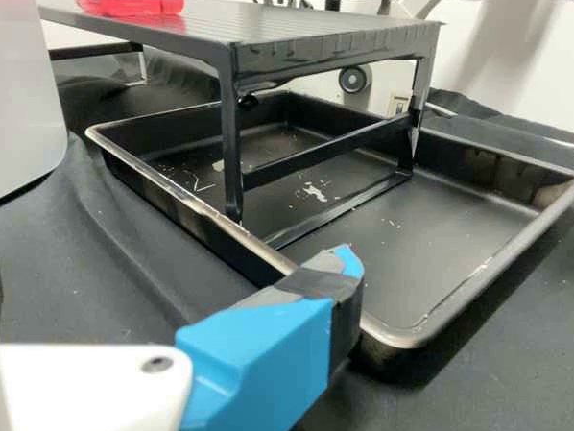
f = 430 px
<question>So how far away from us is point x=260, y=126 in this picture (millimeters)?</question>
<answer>577</answer>
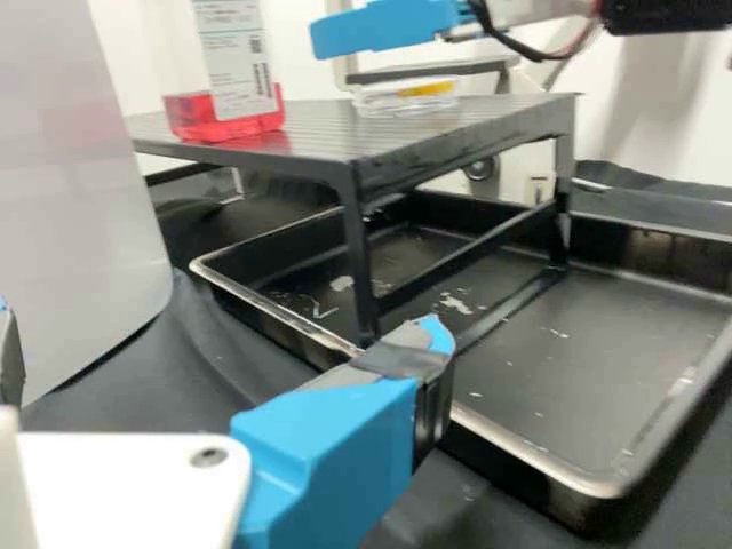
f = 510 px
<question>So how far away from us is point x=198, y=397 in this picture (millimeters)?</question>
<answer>346</answer>
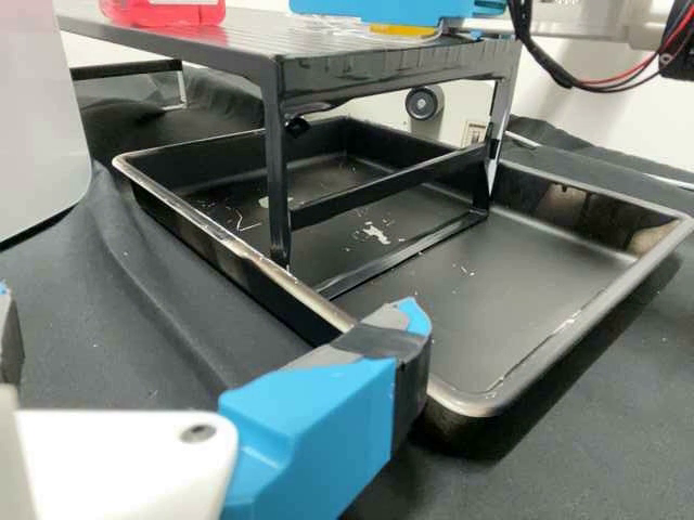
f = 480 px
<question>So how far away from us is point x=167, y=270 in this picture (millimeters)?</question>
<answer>345</answer>
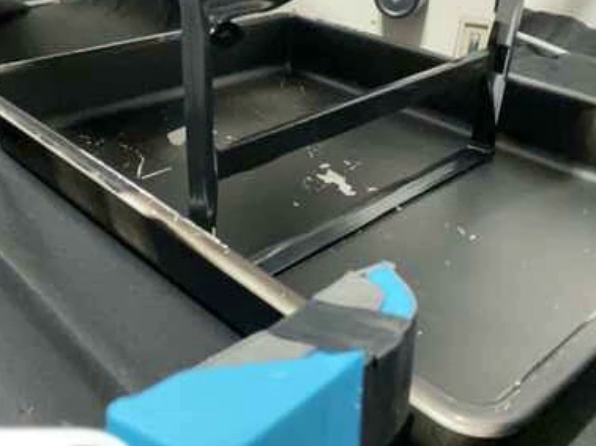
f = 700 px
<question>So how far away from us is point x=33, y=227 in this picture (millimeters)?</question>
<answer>357</answer>
